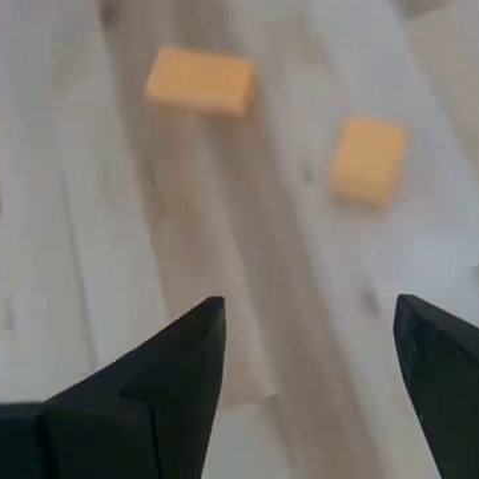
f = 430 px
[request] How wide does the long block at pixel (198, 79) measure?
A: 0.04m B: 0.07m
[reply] A
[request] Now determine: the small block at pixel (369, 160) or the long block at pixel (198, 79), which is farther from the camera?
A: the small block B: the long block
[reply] B
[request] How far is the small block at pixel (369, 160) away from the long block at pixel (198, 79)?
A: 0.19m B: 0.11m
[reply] B
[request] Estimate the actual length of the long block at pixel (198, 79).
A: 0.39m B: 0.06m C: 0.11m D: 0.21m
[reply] B
